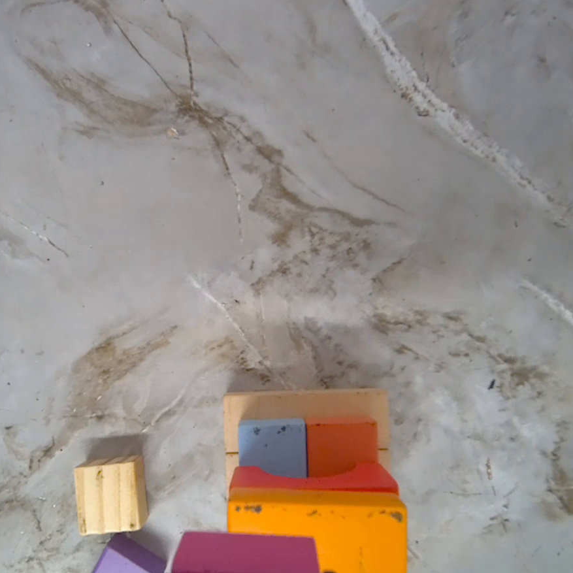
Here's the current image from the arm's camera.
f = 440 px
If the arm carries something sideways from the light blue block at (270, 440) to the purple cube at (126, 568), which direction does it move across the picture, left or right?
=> left
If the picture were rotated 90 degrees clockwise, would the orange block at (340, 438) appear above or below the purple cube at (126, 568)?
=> below
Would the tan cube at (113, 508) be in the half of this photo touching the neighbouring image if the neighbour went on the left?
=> yes
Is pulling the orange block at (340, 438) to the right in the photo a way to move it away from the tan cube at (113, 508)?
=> yes
